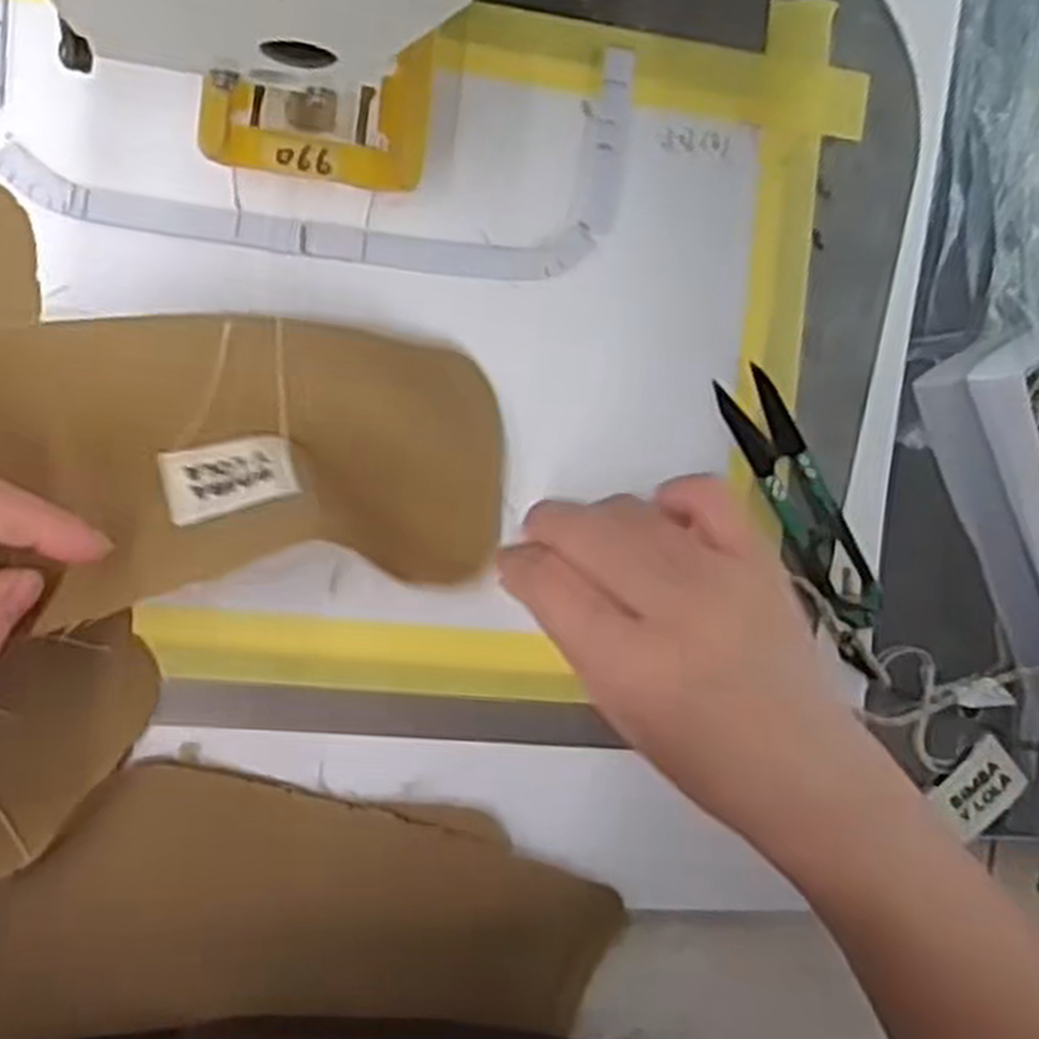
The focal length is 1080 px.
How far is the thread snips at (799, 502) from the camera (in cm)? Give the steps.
Opposite edges: (722, 386), (859, 672)
Physical size ≈ 11.8 cm
Apparent size = √((859 - 722)² + (672 - 386)²) = 317 px
Distance = focal length · physical size / apparent size = 1080 · 11.8 / 317 = 40.2 cm
